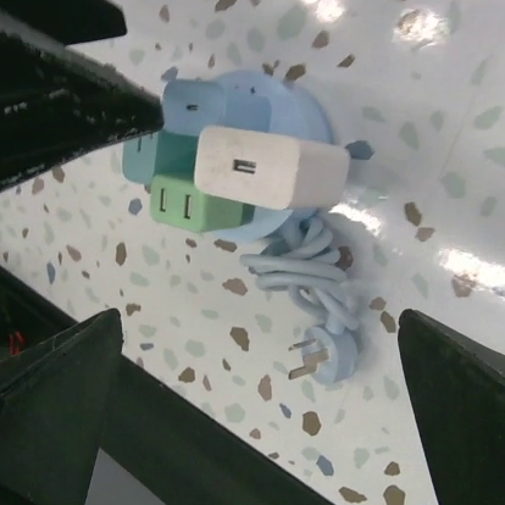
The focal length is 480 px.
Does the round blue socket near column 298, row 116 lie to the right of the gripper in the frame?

Yes.

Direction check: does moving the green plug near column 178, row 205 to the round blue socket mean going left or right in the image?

Right.

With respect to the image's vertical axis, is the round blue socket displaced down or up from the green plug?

Up.

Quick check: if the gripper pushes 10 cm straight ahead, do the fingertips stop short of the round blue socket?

Yes.

